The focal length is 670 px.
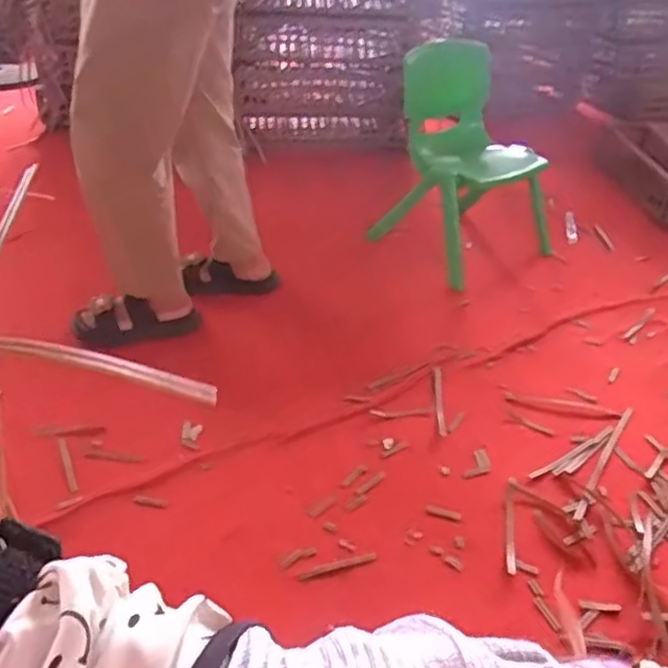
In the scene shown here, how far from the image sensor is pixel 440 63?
67.43 inches

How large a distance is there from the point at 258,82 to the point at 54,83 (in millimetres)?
787

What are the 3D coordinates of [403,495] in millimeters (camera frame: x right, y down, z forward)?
(116, 271, 1128)

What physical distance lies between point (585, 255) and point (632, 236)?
0.667ft

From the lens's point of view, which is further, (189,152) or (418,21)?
(418,21)

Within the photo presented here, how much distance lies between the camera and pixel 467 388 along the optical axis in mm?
1344

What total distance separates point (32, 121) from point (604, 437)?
7.714 ft

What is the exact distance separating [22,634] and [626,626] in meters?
0.950

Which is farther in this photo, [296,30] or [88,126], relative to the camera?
[296,30]

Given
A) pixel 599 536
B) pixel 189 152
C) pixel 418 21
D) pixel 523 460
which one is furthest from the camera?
pixel 418 21

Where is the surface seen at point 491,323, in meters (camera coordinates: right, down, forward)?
(0.365, -0.025, 1.562)

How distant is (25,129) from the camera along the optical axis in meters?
2.568

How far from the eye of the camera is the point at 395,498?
1124 millimetres

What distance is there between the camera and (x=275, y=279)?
163.2 cm

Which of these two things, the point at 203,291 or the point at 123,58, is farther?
the point at 203,291

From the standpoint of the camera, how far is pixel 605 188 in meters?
2.156

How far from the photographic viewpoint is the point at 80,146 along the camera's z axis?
4.059 feet

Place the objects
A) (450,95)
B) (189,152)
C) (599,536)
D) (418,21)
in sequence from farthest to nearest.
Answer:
(418,21) > (450,95) > (189,152) > (599,536)

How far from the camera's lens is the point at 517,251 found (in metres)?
1.847

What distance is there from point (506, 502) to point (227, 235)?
825 millimetres

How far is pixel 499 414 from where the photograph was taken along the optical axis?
128.9 cm

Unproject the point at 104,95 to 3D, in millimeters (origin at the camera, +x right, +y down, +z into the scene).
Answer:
(-416, -433, 1222)

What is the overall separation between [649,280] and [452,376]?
72.7 centimetres
